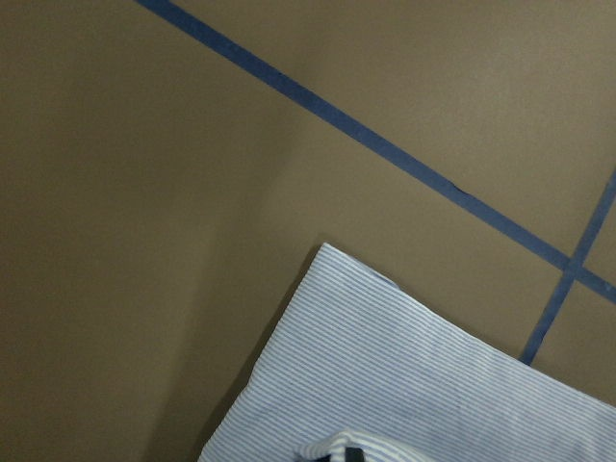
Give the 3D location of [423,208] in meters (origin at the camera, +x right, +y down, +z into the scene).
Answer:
(0.070, -0.015, 0.270)

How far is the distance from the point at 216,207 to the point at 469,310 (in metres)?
0.165

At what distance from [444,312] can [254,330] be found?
0.115m

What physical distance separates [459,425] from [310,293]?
11.5 cm

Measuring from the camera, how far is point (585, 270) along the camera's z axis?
0.287 metres

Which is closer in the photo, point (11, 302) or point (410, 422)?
point (11, 302)

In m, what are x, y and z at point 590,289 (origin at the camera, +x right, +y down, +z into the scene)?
(0.182, 0.036, 0.288)

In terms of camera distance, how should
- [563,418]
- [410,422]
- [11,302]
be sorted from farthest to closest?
[563,418]
[410,422]
[11,302]

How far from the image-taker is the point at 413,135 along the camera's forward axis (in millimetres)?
267

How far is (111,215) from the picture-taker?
0.241 meters

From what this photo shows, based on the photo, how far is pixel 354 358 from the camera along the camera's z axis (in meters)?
0.249

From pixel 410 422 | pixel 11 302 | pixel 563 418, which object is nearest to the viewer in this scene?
pixel 11 302

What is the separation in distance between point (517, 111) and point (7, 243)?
0.300 meters

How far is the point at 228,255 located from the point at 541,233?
7.66 inches

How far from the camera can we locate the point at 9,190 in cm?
23.1

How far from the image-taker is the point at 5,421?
0.748 ft

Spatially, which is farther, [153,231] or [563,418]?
[563,418]

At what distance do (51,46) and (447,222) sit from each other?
0.783ft

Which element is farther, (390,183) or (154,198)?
(390,183)

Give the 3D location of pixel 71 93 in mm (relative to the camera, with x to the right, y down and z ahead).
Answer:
(-124, -73, 234)

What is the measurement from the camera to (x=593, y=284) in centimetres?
28.8

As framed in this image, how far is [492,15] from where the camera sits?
10.70 inches

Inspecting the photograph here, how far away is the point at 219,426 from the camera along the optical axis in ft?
0.789
